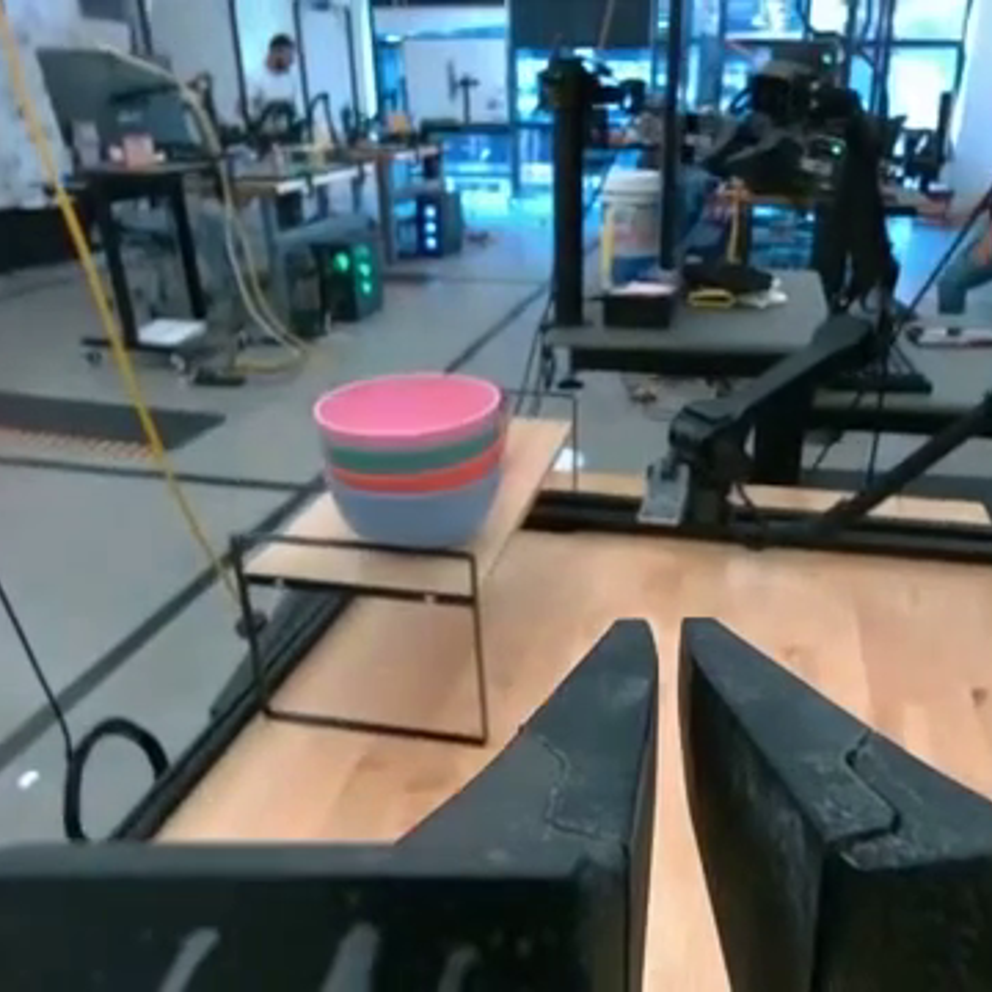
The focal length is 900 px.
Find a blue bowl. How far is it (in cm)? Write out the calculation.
Location: (392, 519)
Endpoints: (344, 512), (490, 507)
Span in the image = √((490 − 344)² + (512 − 507)²) = 146 px
Real span ≈ 11.6 cm
Distance from the camera = focal length × real span / span in the image = 900 × 11.6 / 146 = 71.5 cm
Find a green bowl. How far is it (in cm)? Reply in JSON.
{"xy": [362, 458], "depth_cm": 68.0}
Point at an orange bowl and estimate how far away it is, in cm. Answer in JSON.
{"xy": [456, 478], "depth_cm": 69.7}
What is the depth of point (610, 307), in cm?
148.7
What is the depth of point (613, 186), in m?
1.571
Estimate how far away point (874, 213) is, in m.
1.064
